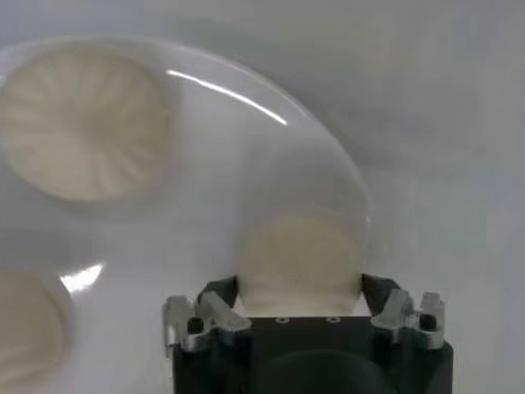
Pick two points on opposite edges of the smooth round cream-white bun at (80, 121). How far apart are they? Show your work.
Real span ≈ 8.0 cm
Edge pixels: (80, 46), (80, 199)
Span in the image = 199 - 46 = 153 px
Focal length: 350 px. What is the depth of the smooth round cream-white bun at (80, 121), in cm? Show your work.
Distance = focal length * real span / span in the image = 350 * 8.0 / 153 = 18.3 cm
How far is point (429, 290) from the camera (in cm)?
26.4
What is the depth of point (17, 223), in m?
0.193
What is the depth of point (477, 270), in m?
0.274
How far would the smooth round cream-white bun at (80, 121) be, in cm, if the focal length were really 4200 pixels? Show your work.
Distance = focal length * real span / span in the image = 4200 * 8.0 / 153 = 219.6 cm
